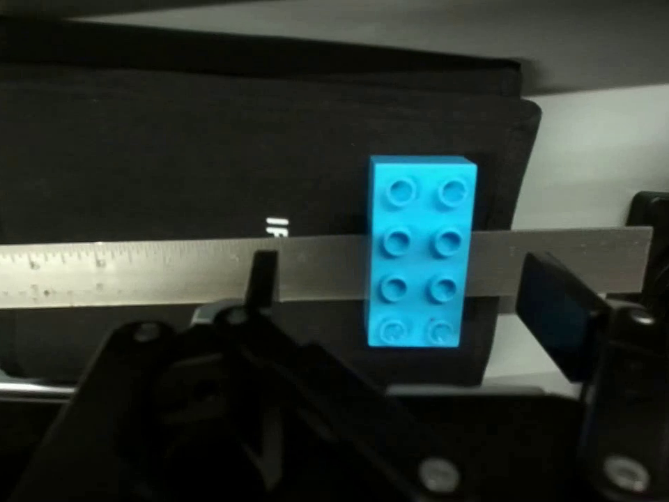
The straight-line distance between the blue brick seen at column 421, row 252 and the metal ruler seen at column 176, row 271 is 86 millimetres.
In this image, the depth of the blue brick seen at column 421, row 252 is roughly 177 millimetres.
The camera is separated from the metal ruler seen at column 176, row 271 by 177 millimetres.
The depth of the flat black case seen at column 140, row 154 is 189 millimetres.
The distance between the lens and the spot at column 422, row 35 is 196 millimetres.
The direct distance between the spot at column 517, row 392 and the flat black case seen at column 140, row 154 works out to 154 millimetres.
